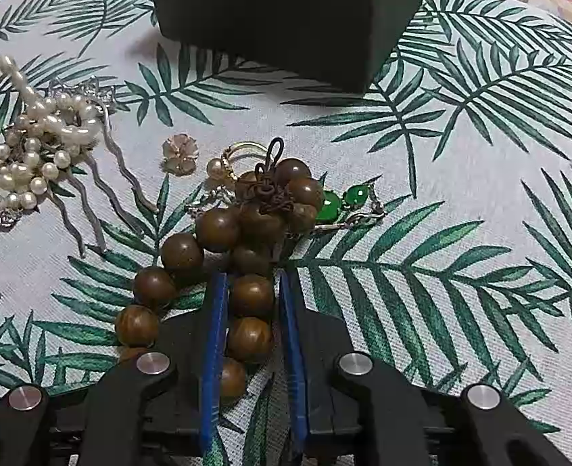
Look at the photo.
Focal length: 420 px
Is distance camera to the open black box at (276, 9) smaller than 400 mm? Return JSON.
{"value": true}
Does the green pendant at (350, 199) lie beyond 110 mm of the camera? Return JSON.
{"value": true}
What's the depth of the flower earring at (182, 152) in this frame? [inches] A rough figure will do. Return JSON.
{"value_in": 6}
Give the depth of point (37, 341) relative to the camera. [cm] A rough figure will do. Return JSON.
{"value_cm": 12}
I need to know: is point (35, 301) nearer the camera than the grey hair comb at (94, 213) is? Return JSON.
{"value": true}
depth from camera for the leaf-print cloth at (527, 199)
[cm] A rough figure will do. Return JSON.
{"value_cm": 15}
